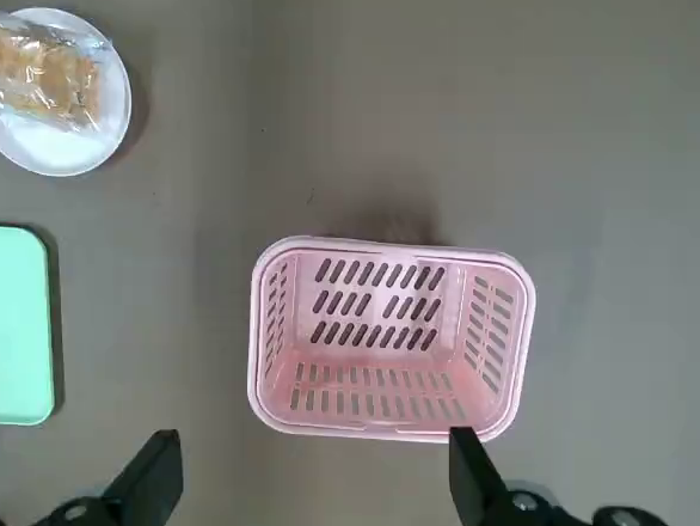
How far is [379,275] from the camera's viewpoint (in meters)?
0.597

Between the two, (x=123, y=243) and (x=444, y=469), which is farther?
(x=444, y=469)

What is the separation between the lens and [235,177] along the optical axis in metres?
0.569

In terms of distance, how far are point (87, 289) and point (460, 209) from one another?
48.7 cm

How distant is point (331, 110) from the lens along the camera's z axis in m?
0.558

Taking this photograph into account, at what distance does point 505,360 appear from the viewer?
19.02 inches

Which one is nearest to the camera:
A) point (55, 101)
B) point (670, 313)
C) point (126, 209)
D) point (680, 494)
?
point (55, 101)

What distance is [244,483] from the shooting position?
643mm

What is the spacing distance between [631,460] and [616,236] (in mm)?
324

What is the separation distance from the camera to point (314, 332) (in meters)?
0.608

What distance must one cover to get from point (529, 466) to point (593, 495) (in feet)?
0.347

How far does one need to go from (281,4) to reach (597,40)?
0.375 metres

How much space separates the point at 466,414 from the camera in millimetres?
507

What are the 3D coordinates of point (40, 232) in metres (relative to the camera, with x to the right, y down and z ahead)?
(-0.391, -0.039, 0.575)

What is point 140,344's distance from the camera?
604mm

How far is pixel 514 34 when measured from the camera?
54.6 centimetres

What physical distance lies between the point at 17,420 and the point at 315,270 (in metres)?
0.456

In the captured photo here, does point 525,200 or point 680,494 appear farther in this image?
point 680,494

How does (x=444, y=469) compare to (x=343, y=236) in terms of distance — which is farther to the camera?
(x=444, y=469)

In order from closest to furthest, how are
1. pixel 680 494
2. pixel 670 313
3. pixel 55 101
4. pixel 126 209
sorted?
pixel 55 101 → pixel 126 209 → pixel 670 313 → pixel 680 494

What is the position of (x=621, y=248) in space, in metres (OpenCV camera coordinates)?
(0.349, -0.019, 0.595)

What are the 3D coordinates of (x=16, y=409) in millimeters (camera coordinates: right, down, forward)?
(-452, 198, 612)

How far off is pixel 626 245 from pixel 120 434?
720mm
